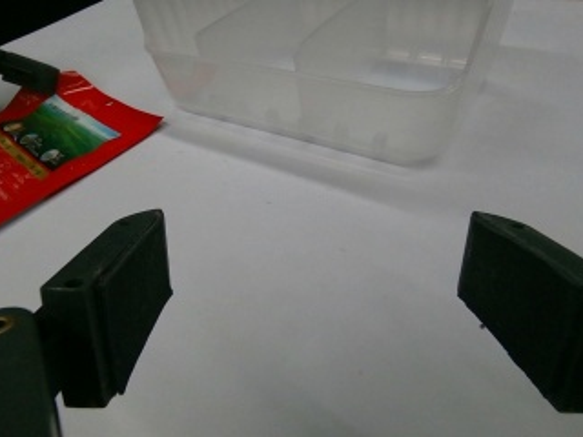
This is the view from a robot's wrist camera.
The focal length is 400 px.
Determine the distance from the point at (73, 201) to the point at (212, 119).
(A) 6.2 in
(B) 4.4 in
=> B
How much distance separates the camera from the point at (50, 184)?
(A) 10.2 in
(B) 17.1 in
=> A
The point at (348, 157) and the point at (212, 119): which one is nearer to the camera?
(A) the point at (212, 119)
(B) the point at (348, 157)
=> B
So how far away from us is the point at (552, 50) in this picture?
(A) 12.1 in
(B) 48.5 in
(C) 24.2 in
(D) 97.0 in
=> A
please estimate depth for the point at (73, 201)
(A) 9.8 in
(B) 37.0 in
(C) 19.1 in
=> A
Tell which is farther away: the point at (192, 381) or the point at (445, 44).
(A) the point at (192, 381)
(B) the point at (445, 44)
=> B
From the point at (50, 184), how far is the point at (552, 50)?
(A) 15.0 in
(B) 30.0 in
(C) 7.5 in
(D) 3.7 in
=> A
